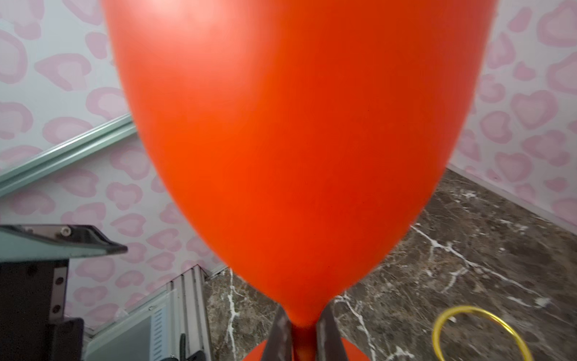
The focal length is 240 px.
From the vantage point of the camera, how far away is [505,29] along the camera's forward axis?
422 millimetres

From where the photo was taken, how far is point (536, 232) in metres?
0.455

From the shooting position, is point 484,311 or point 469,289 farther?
point 469,289

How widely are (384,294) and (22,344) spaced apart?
48.5cm

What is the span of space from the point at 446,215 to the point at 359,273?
0.588 meters

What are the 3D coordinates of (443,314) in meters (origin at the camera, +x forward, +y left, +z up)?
(0.414, -0.274, -0.219)

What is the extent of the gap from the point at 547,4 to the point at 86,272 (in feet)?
3.283

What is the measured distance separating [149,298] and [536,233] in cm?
89.9

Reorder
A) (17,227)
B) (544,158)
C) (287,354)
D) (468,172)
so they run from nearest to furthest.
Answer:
(287,354), (17,227), (544,158), (468,172)

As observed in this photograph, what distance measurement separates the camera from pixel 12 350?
17.6cm

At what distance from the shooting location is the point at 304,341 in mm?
81

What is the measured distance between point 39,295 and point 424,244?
1.918 ft

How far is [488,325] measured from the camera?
0.383 metres

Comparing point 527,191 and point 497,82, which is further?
point 527,191

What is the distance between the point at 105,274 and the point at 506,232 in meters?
0.893

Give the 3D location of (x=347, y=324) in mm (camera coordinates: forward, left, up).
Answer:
(456, -113, -253)

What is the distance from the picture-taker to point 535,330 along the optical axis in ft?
1.176

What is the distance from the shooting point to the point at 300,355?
0.083 metres

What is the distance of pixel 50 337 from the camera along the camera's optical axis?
19.3 cm

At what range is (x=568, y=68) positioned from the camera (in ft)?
1.212

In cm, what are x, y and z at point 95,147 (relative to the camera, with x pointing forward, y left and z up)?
(44.8, 34.0, 5.4)

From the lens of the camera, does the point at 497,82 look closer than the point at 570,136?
No

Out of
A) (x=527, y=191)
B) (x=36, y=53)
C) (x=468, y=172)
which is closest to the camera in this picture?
(x=36, y=53)
